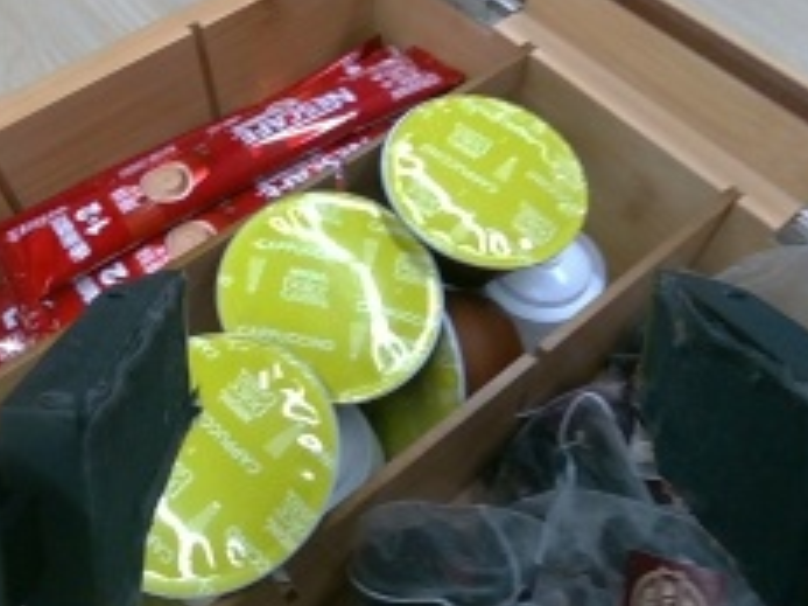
[request] Toward which side of the frame must the red sachet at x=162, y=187 be moved to get to the yellow-green disc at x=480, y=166? Say left or right.
[reply] Right.
[request] If the fingers spread to 8 cm, is the yellow-green disc narrow enough for them? Yes or no?
[reply] Yes.
[request] Which direction, right or left, gets the red sachet over to the lid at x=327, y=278?
[reply] Right.
[request] Should the red sachet go down or up in the frame in order to reach the lid?
[reply] Down.
